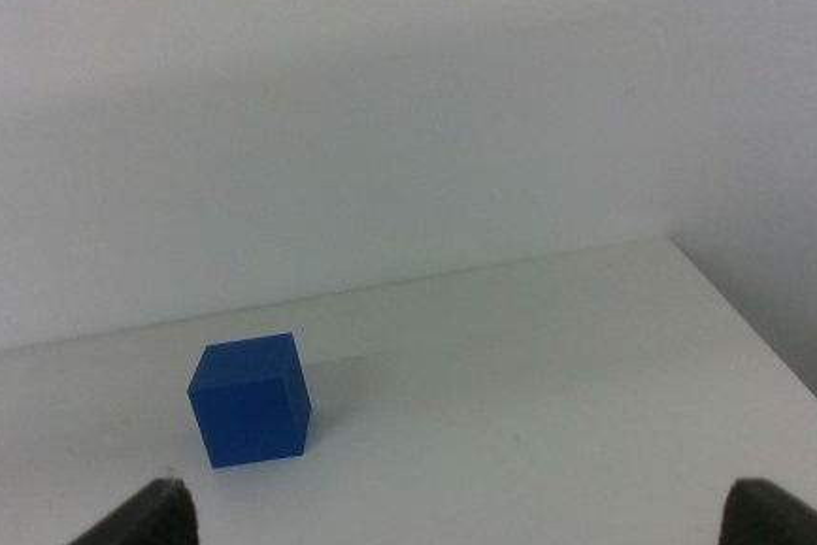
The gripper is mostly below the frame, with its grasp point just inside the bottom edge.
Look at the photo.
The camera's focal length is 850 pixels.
**Question:** What is the separation between the fingertips and the blue cube in metres? A rough figure will do. Number only.
**Answer:** 0.34

